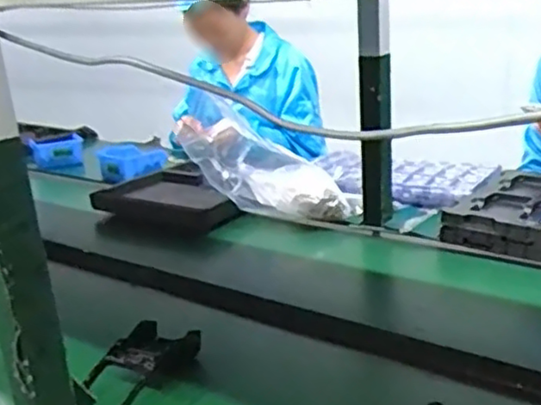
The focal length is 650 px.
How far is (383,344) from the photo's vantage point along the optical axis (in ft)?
2.640

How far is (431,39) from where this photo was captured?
179.5cm

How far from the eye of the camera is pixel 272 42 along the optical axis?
1765 mm

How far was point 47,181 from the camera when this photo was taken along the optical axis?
1597 mm

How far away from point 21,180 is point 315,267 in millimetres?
655

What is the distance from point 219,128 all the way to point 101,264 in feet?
1.163

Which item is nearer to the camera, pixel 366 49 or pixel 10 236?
pixel 10 236

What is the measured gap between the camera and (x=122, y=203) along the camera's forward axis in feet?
4.431

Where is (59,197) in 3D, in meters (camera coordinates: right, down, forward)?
(-0.457, -0.010, 1.451)

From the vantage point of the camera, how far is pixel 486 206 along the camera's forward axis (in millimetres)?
1109

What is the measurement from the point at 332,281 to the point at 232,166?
30.7 centimetres

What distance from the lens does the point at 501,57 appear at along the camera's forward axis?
194.1 cm

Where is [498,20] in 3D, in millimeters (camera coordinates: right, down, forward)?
(652, -522, 1848)

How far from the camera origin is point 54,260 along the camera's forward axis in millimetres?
1168

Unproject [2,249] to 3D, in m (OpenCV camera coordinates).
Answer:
(-0.230, 0.041, 0.573)

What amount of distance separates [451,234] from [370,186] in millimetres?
159

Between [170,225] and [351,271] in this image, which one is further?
[170,225]

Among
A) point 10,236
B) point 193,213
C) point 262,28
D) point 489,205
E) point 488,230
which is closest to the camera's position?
point 10,236

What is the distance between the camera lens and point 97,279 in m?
1.090

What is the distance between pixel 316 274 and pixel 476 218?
11.23 inches

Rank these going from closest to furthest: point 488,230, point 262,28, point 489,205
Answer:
point 488,230 < point 489,205 < point 262,28

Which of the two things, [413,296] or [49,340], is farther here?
[413,296]

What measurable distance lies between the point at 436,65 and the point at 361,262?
3.056 feet
